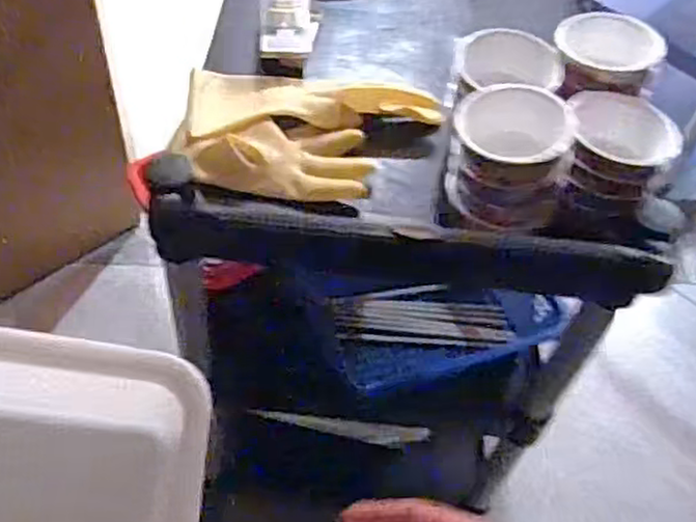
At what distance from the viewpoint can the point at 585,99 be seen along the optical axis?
75.3cm

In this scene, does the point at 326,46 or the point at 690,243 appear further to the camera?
the point at 690,243

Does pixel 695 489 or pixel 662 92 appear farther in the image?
pixel 662 92

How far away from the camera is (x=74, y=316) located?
64.96 inches

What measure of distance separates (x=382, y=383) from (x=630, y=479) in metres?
0.683

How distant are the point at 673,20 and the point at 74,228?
1377 mm

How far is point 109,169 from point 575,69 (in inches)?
44.25

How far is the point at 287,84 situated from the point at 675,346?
44.49 inches

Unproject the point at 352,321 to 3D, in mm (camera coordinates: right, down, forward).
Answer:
(5, 88, 1109)

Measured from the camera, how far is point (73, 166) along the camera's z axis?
154.5cm

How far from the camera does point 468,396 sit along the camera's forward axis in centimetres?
114.0

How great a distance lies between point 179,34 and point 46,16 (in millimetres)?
592

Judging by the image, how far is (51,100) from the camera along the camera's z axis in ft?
4.762

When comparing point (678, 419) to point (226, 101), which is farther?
point (678, 419)

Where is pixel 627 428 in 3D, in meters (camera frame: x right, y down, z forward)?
(0.551, 0.329, 1.534)

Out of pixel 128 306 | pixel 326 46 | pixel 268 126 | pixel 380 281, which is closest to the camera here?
pixel 268 126

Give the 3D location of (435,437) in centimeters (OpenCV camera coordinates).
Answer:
(13.3, 27.2, 118.4)

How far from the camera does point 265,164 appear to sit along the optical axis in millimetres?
756

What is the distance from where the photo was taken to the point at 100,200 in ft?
5.239

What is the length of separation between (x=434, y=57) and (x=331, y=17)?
147mm

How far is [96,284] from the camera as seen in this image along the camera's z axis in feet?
5.424

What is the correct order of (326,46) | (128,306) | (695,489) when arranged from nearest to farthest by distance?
1. (326,46)
2. (695,489)
3. (128,306)

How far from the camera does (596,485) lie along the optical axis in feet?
5.122
